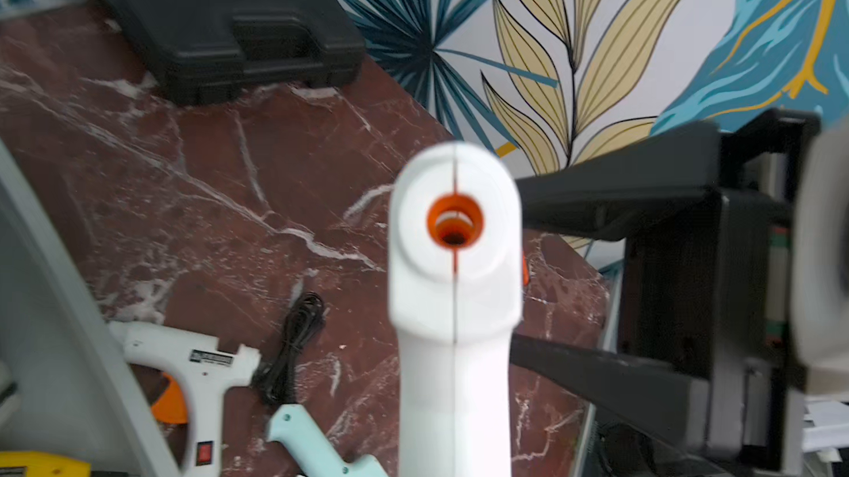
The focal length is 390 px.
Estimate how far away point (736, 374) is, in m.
0.106
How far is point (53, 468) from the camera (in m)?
0.224
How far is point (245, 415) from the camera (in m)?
0.323
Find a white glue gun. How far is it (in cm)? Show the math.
Location: (455, 212)
Endpoints: (400, 392), (508, 392)
Apparent span = 508 − 400 = 108 px
True span ≈ 2.1 cm
Depth = focal length × true span / apparent span = 390 × 2.1 / 108 = 7.6 cm
